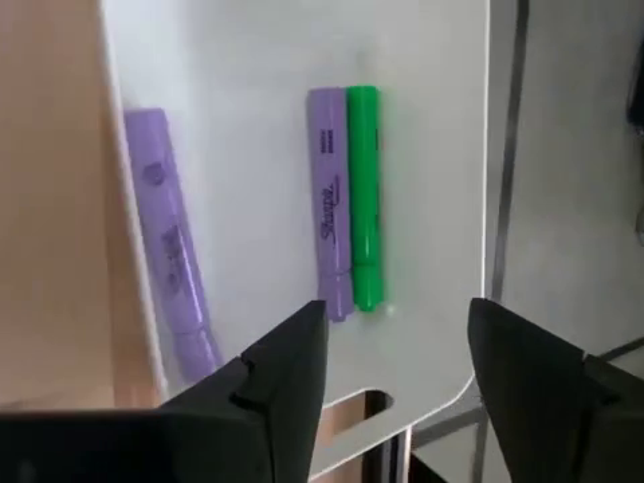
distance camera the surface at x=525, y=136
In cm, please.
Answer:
157.5 cm.
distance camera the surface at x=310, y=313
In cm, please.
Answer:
9.6 cm.
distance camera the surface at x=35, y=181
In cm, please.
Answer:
17.2 cm.
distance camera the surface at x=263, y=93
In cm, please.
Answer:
20.7 cm.
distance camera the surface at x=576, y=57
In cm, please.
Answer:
167.6 cm.
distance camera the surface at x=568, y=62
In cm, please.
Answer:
165.6 cm.
